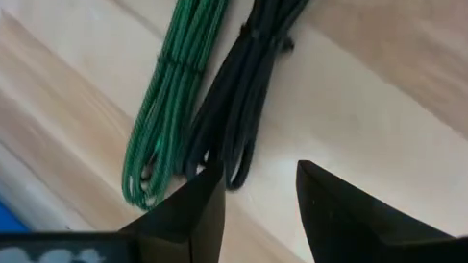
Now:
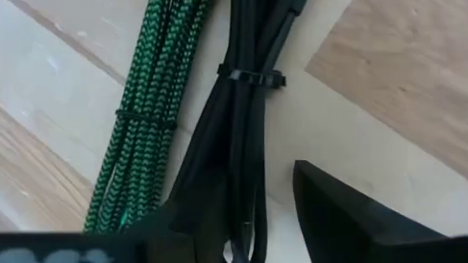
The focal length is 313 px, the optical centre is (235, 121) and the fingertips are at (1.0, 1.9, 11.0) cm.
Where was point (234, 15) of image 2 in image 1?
out of view
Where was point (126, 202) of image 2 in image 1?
[160, 132]
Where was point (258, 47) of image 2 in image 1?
[277, 14]
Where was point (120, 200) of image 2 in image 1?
[155, 130]
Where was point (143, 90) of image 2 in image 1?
[180, 41]
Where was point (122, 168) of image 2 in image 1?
[159, 103]
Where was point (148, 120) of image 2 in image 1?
[182, 65]
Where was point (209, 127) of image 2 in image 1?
[226, 79]
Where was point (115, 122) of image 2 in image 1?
[156, 65]
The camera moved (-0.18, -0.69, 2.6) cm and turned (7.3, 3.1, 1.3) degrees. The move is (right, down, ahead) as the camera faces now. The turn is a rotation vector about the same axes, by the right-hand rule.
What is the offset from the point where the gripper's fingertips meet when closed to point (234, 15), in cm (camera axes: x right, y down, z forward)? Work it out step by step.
Same point in image 1: out of view, so can't triangulate
Estimated depth ≈ 9.8 cm
Right of the camera = (x − centre x) × depth / focal length = (234 − 235) × 9.8 / 313 = 0.0 cm
Down from the camera = (y − centre y) × depth / focal length = (15 − 121) × 9.8 / 313 = -3.3 cm
From the fingertips = (right, down, depth) − fingertips = (0.0, -3.3, 9.8) − (1.0, 1.9, 11.0) = (-1.0, -5.2, -1.2) cm
Is that point where the fingertips would close? no
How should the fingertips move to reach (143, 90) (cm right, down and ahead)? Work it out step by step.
Same point in image 1: (180, 41)
Lens distortion: small, but the parallax is too slight for a reliable depth
Estimated depth ≈ 10.7 cm
Right of the camera = (x − centre x) × depth / focal length = (143 − 235) × 10.7 / 313 = -3.1 cm
Down from the camera = (y − centre y) × depth / focal length = (90 − 121) × 10.7 / 313 = -1.1 cm
From the fingertips = (right, down, depth) − fingertips = (-3.1, -1.1, 10.7) − (1.0, 1.9, 11.0) = (-4.1, -3.0, -0.3) cm
Is that point where the fingertips would close? no
